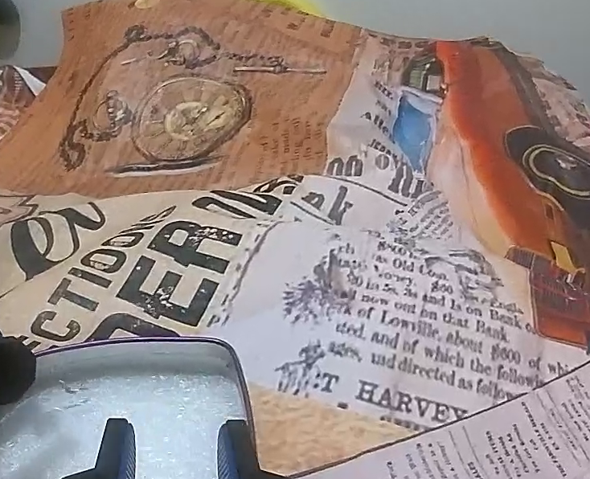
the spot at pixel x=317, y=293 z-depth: 23.2 cm
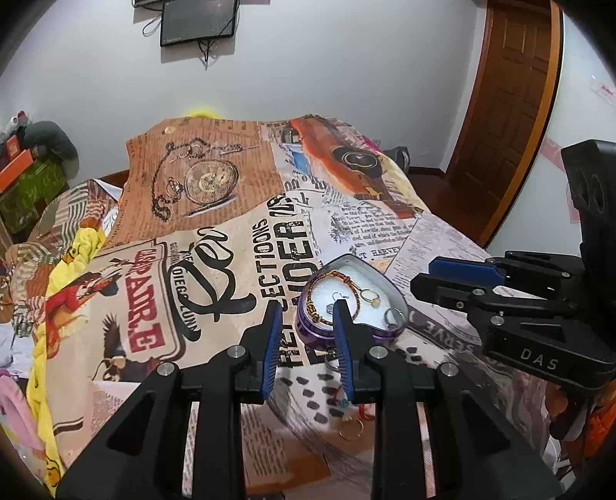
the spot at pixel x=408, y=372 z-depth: 6.6 cm
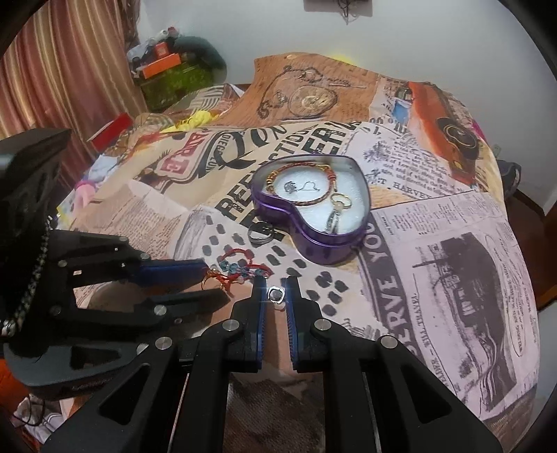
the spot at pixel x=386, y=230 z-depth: 16.8 cm
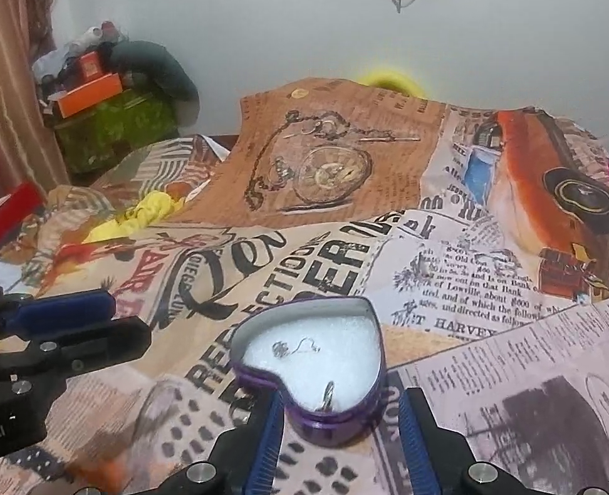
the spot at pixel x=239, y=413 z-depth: 22.7 cm
